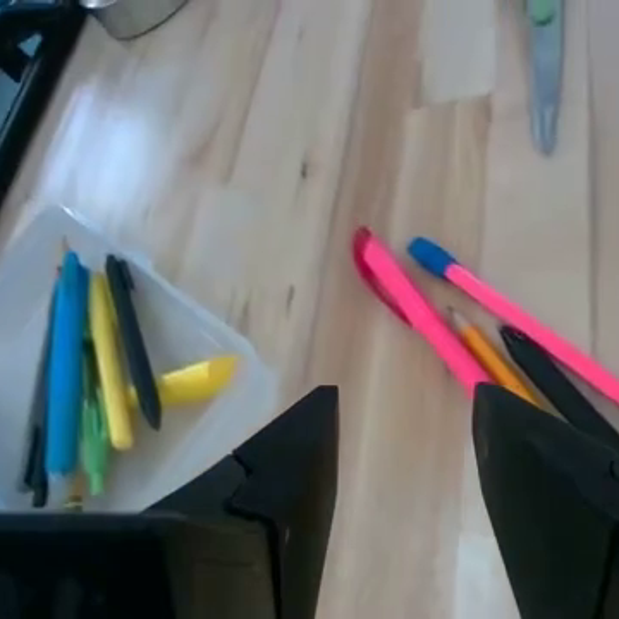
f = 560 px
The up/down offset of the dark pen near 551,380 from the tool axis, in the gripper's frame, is 1.3 inches down.
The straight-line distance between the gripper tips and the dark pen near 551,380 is 4.1 inches.
